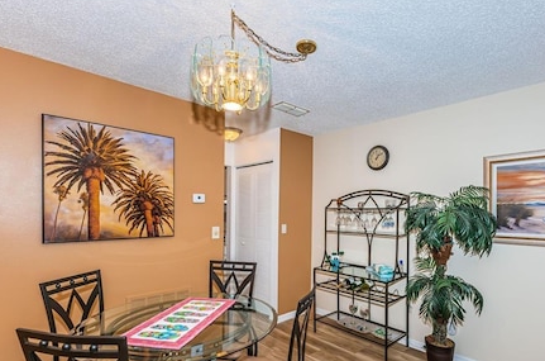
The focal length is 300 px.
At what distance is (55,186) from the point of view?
2.44 m

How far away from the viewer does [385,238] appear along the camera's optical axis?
3.43 meters

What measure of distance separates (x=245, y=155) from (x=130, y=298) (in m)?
2.53

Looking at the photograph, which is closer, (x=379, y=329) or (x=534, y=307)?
(x=534, y=307)

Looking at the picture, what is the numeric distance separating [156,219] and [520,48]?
3190mm

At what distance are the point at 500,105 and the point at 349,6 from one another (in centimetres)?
195

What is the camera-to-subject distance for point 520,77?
93.2 inches

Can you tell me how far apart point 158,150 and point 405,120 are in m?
2.66

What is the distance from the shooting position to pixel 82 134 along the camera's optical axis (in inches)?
103

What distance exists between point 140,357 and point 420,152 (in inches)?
123

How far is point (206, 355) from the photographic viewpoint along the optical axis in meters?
1.44

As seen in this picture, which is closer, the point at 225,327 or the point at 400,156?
the point at 225,327

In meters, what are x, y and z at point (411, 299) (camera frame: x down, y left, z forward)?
(1.13, -1.33, 2.60)

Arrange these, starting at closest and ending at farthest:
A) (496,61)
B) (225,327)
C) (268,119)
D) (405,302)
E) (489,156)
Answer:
(225,327), (496,61), (489,156), (405,302), (268,119)

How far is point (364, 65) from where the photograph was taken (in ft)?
7.59

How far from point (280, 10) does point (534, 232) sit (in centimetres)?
265

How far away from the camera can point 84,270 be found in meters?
2.52

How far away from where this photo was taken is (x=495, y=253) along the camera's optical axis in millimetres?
2529

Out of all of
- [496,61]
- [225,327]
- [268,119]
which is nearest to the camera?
[225,327]

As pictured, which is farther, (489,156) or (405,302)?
(405,302)

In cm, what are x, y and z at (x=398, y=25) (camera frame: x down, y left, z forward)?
(-91, -77, 183)

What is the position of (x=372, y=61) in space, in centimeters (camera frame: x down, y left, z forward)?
(-86, -76, 225)

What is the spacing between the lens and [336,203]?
155 inches
